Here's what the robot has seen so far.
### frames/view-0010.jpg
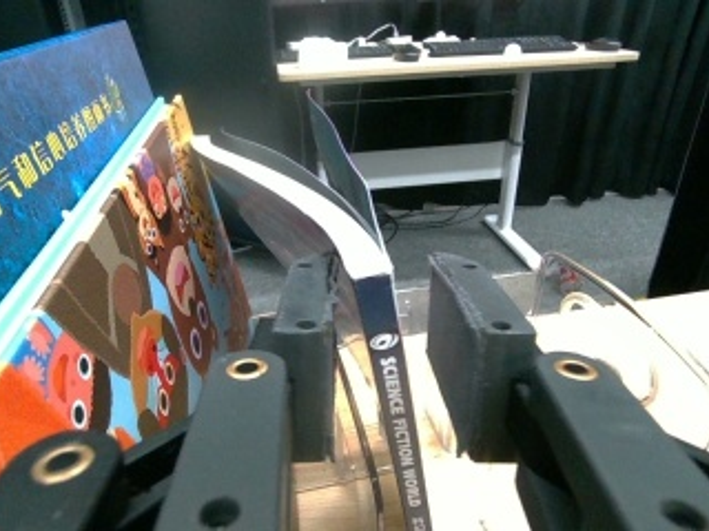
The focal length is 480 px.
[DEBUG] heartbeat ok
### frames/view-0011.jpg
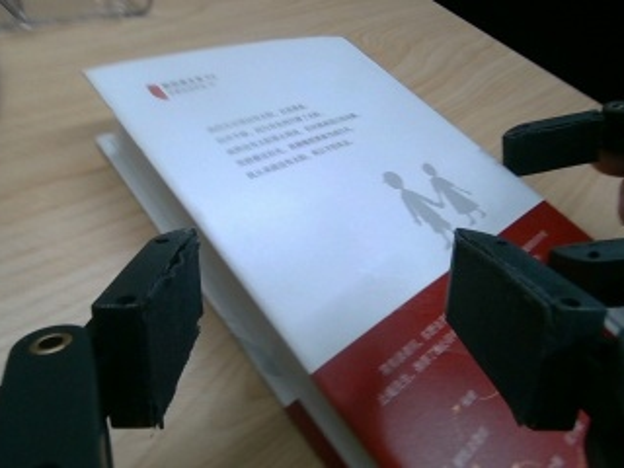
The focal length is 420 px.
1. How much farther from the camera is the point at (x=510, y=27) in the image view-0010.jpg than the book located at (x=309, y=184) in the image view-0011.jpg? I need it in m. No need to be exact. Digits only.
1.6
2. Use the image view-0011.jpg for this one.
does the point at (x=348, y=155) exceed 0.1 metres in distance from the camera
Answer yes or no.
Yes
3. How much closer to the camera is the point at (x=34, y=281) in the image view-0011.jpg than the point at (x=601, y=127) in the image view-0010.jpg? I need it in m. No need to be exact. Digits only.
2.0
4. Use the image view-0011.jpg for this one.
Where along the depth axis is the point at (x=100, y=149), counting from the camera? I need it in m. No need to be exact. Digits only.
0.2
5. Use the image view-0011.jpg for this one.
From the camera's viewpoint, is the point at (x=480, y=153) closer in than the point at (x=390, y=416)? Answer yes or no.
No
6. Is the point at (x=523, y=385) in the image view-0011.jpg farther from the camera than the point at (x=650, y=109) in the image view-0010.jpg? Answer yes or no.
No
